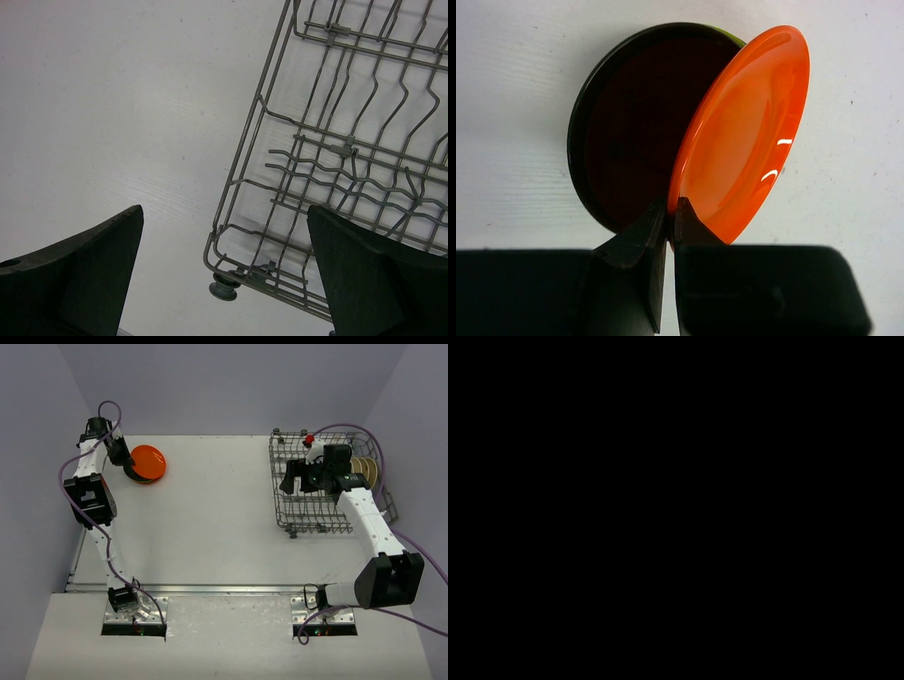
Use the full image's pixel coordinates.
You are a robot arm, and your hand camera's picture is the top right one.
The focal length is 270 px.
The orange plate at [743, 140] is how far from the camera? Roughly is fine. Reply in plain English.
The depth is 8 inches.
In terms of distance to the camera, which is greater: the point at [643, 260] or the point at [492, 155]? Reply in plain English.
The point at [492, 155], by depth.
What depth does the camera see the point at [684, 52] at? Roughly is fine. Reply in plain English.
7 inches or so.
